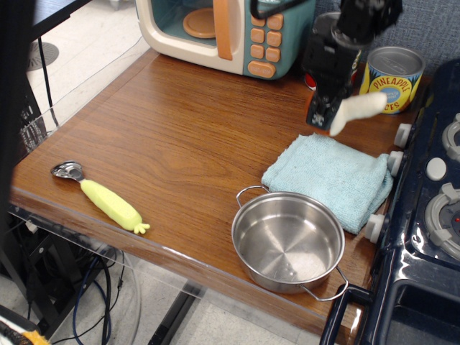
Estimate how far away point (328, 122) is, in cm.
45.3
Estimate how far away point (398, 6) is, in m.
0.37
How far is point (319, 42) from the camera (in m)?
0.40
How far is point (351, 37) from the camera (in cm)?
38.9
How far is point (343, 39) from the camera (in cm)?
39.1
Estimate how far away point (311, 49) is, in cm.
41.2
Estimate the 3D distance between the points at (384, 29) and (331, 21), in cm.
4.9
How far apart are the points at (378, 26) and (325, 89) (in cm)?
7.3
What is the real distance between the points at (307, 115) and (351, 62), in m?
0.07
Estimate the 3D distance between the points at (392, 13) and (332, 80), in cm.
8.0
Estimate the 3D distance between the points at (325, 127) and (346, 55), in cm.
8.6
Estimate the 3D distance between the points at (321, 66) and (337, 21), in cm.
4.5
